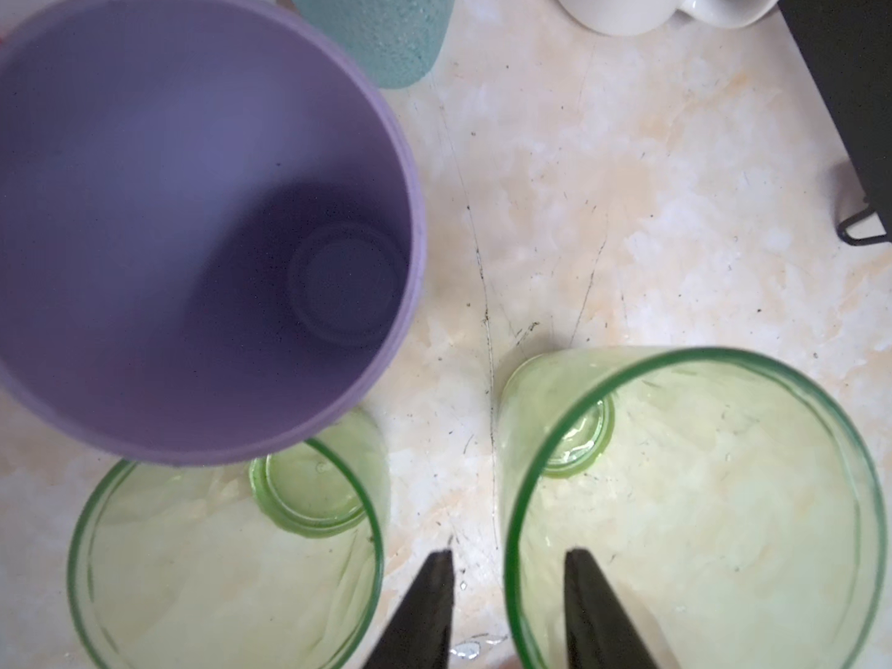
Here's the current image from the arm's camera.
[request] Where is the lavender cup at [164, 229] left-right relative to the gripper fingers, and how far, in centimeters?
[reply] 10.1 cm left
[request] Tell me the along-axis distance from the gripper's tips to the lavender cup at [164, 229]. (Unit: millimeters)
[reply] 60 mm
